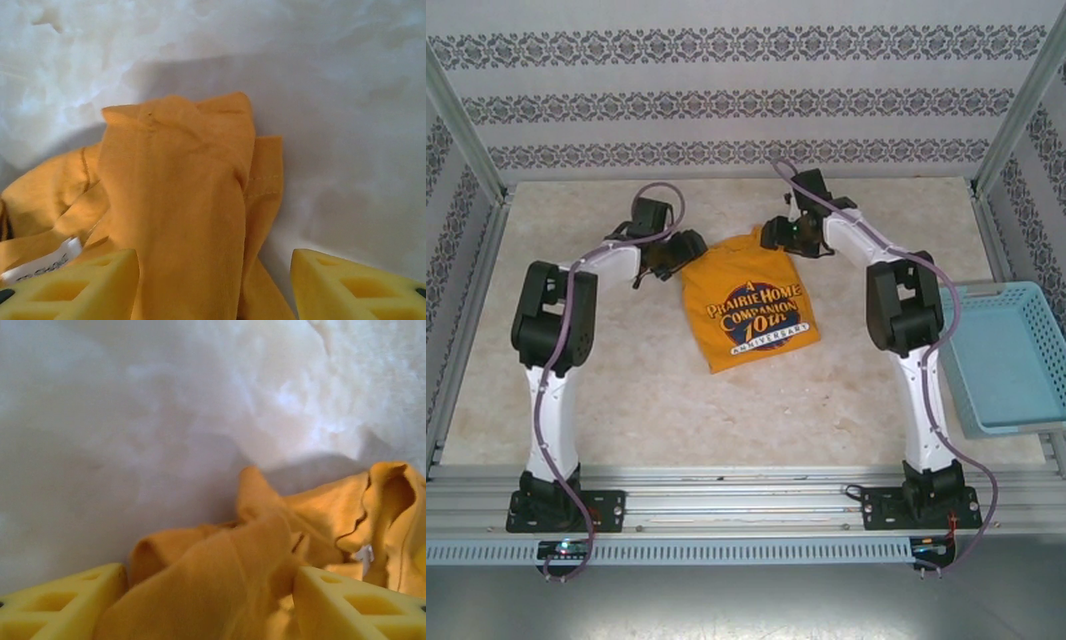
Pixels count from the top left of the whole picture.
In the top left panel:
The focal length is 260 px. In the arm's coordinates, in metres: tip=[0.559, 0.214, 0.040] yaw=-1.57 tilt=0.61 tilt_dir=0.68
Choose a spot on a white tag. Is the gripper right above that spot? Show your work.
White tag: at (40, 263)
Where the gripper would land: (214, 262)
Offset right in the image ≈ -0.087 m
Offset up in the image ≈ -0.011 m
Image right, in the arm's axes = (cos(yaw), sin(yaw)) = (cos(-1.57), sin(-1.57)) = (0.001, -1.000)
Image up, in the arm's axes = (-sin(yaw), cos(yaw)) = (1.000, 0.001)
Move = offset right · image right + offset up · image up = -0.087 · (0.001, -1.000) + (-0.011) · (1.000, 0.001) = (-0.011, 0.087) m
New position = tip + move = (0.559, 0.214) + (-0.011, 0.087) = (0.548, 0.301) m
Distance to move = √((-0.011)² + 0.087²) = 0.088 m
Lined up (within 0.02 m)? 0.088 ≥ 0.02, so no
